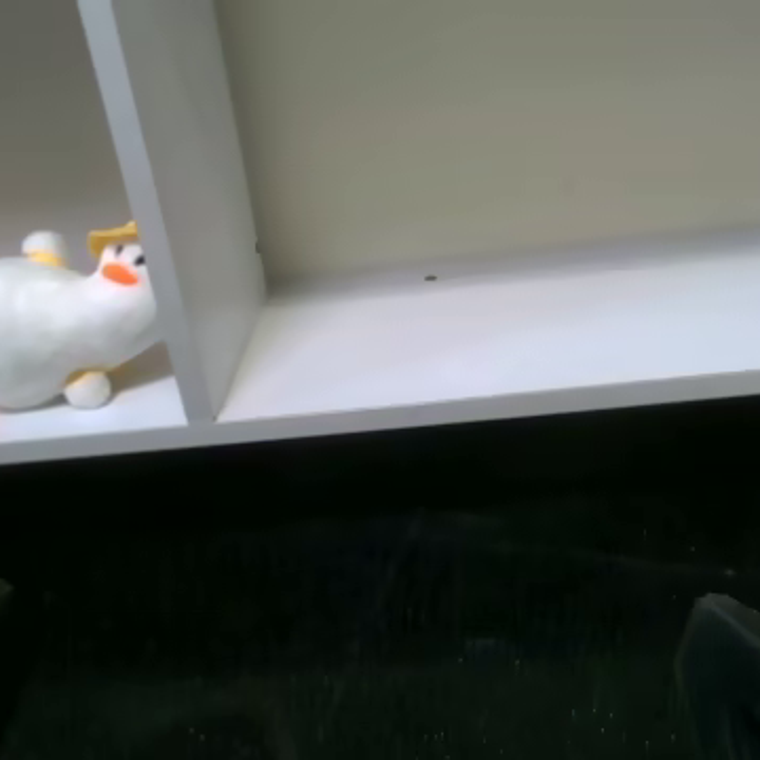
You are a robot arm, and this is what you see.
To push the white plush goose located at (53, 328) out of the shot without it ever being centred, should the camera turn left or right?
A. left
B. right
B
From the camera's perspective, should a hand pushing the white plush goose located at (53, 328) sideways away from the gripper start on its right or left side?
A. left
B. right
B
